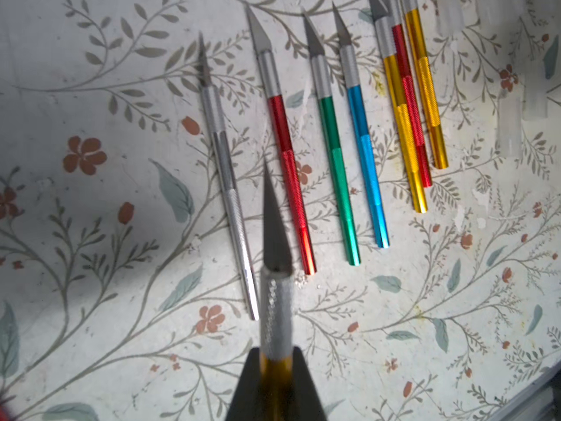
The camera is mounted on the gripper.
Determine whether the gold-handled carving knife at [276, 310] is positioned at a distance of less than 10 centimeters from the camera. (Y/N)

Y

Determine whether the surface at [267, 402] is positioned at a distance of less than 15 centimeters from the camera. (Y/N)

Y

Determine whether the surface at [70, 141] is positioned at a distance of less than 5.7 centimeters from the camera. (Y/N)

N

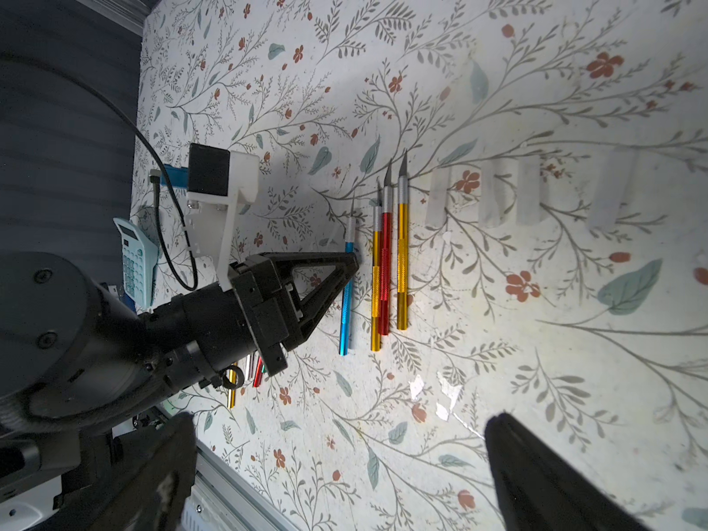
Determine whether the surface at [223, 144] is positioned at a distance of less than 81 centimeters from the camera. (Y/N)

Y

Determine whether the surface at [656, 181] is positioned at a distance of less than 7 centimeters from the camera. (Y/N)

N

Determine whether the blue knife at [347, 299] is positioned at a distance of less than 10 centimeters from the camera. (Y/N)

N

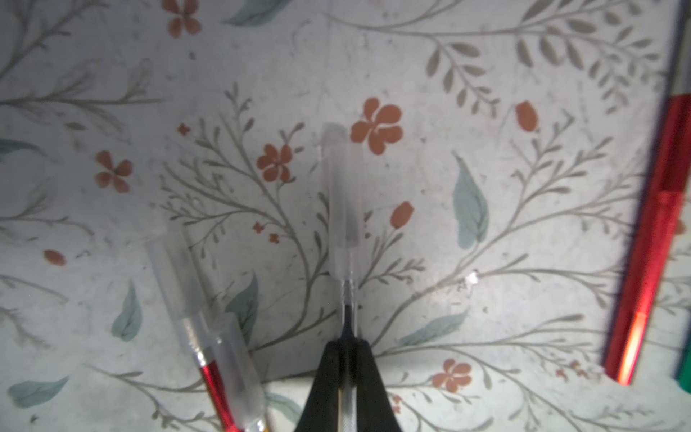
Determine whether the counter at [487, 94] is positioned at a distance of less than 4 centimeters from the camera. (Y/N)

N

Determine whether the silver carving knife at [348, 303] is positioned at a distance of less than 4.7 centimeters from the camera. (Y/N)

N

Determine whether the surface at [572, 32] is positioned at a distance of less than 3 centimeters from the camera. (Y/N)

N

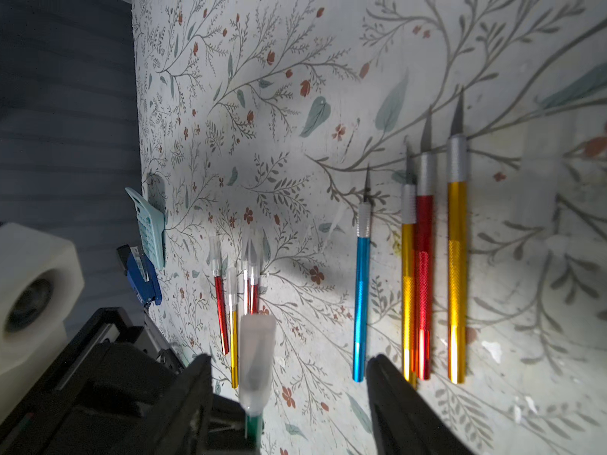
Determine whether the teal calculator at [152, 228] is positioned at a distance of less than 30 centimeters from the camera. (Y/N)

N

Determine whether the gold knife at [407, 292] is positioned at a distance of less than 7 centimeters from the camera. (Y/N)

N

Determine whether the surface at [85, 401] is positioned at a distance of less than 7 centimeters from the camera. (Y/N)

N

